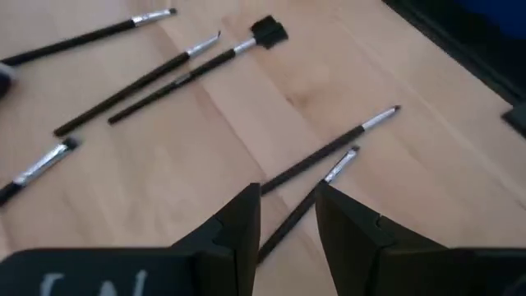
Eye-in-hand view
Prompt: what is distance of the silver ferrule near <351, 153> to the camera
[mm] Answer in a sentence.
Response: From where the picture was taken, the silver ferrule near <351, 153> is about 175 millimetres away.

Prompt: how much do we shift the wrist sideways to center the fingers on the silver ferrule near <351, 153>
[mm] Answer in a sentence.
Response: The side offset from the fingertips to the silver ferrule near <351, 153> works out to 46 millimetres to the right.

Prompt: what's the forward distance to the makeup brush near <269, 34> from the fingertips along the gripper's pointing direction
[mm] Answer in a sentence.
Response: Only counting the approach direction, the makeup brush near <269, 34> is forward of the fingertip plane by 141 millimetres.

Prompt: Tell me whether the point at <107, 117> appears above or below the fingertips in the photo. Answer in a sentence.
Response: The point at <107, 117> appears above the fingertips in the photo.

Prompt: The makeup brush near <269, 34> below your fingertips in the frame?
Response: No.

